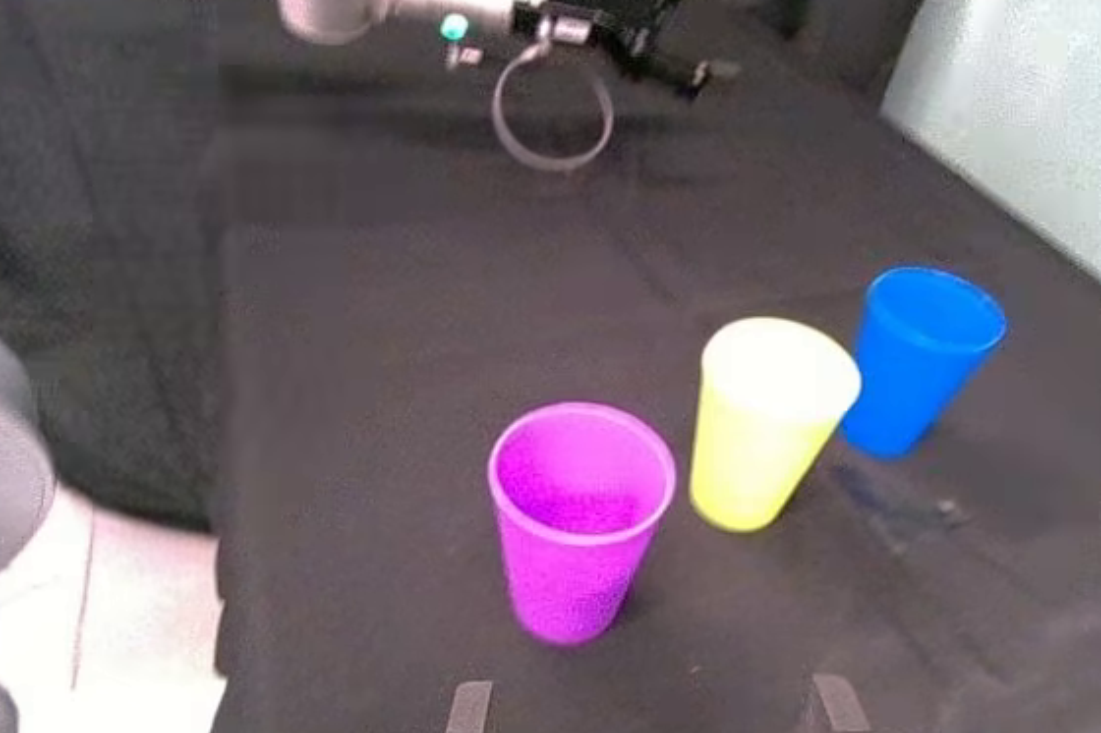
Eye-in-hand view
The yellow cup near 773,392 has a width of 0.056 m.
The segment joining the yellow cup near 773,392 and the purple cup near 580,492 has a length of 0.093 m.
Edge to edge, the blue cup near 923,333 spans 0.054 m.
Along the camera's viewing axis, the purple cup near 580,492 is 0.314 m out.
